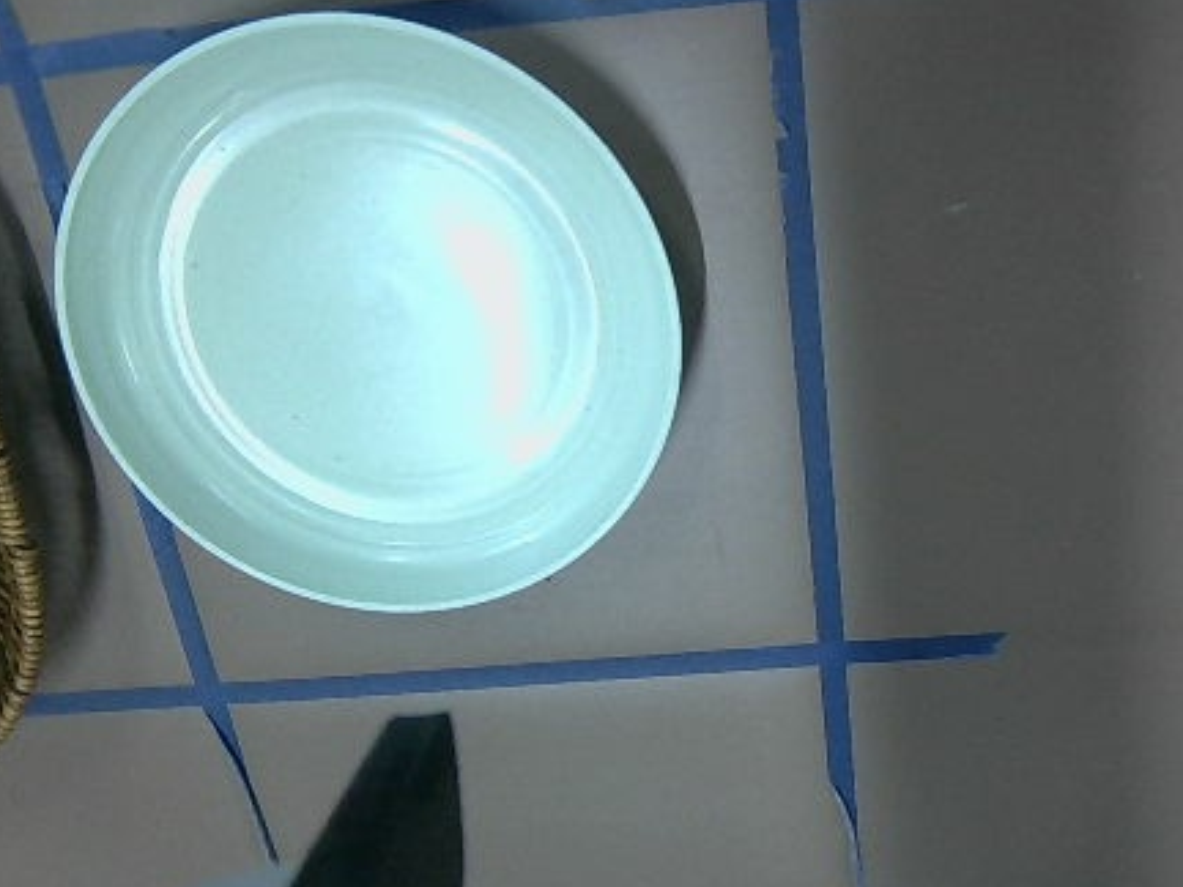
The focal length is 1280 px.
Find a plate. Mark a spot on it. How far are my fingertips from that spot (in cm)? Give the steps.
Where the fingertips would meet: pixel (839, 739), depth ≈ 15.9 cm
Plate: pixel (371, 297), depth ≈ 41.4 cm
Forward = object depth - fingertip depth = 41.4 - 15.9 = 25.5 cm
Right of the fingertips ≈ -13.3 cm
Down from the fingertips ≈ -8.1 cm
Total distance = √(forward² + right² + down²) = √(25.5² + (-13.3)² + (-8.1)²) = 29.9 cm
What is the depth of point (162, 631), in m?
0.476
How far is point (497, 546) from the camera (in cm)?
43.8
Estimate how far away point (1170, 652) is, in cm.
46.4
